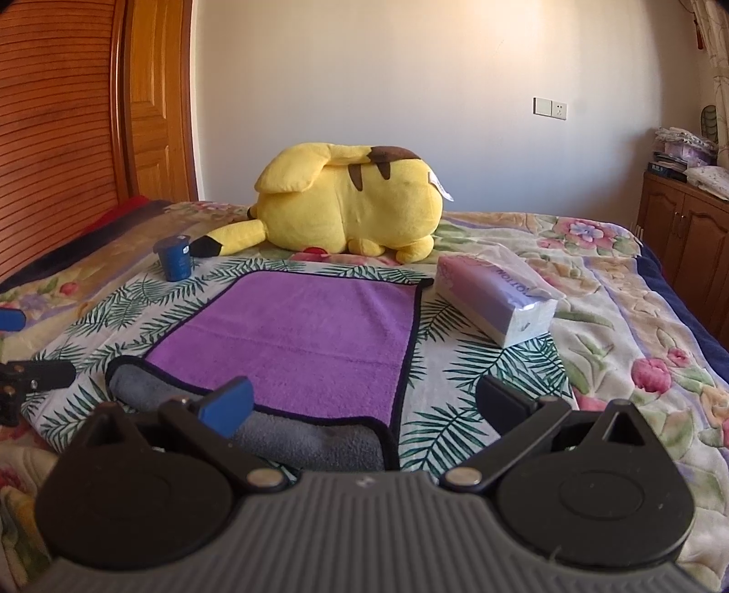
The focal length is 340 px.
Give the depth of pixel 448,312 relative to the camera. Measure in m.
Roughly 0.43m

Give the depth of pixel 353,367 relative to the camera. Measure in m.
Roughly 0.33m

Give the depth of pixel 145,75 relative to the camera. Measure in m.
Roughly 1.12m

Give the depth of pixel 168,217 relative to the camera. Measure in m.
Roughly 0.80m

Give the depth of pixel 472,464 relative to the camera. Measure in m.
Roughly 0.06m

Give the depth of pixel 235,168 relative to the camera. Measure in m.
Roughly 1.69m

